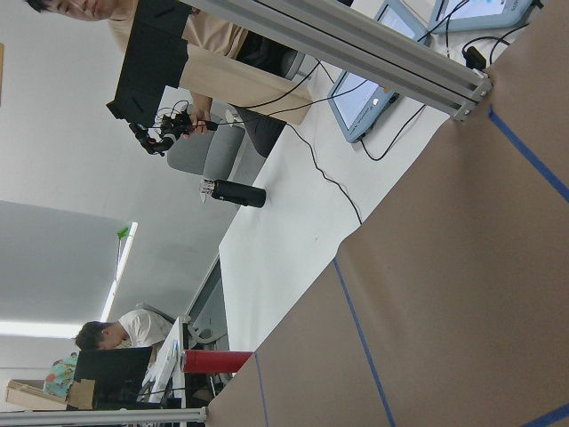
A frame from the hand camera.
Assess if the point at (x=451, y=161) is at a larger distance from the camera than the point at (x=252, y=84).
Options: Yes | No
No
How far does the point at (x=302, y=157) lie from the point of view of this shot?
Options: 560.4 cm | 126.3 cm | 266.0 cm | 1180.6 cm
126.3 cm
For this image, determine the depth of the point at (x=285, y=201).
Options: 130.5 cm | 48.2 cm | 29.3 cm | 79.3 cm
130.5 cm
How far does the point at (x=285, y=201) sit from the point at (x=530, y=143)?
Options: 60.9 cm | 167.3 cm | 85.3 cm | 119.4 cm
85.3 cm
